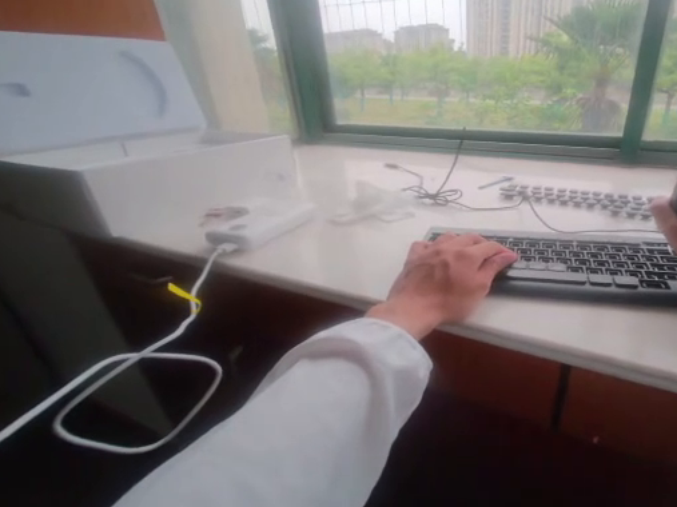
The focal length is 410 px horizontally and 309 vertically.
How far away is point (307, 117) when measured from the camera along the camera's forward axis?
130.0 cm

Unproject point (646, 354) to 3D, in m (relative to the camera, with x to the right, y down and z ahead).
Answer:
(0.230, 0.105, 0.281)

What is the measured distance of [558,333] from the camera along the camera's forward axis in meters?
0.323

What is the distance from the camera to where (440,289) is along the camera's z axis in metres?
0.352

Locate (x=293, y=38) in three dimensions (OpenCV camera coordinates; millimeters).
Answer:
(-129, -788, 1137)

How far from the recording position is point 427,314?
33.8cm

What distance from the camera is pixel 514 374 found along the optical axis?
430 millimetres

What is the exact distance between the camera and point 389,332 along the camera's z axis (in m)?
0.306

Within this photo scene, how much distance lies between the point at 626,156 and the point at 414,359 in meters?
0.807

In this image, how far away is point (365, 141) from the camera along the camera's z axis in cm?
129.3

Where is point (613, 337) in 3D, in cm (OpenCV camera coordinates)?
(21.8, 9.3, 30.1)

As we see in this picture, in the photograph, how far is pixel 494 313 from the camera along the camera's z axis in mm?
363

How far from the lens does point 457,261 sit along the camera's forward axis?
0.364m

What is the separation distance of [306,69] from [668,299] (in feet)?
4.035
